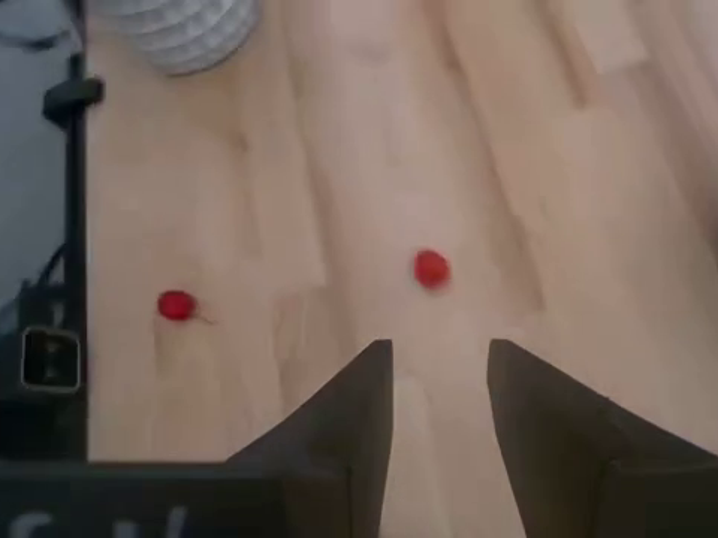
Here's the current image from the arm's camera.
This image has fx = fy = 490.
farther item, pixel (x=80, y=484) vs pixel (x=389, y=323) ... pixel (x=389, y=323)
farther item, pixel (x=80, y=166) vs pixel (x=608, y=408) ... pixel (x=80, y=166)
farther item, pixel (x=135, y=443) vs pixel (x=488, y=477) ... pixel (x=135, y=443)
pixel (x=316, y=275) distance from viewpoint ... 35.8 centimeters
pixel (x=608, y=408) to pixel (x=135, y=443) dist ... 35.8 centimeters
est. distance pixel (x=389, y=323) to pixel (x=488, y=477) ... 11.5 centimeters
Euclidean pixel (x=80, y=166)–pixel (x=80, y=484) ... 48.3 centimeters
